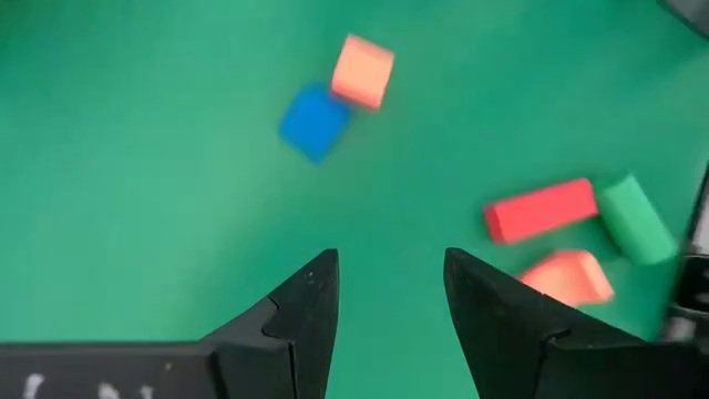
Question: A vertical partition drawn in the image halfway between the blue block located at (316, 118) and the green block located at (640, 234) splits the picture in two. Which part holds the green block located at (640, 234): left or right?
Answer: Right

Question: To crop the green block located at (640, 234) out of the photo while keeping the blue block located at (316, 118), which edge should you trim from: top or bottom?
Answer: Bottom

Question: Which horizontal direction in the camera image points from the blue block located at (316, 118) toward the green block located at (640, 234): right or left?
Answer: Right

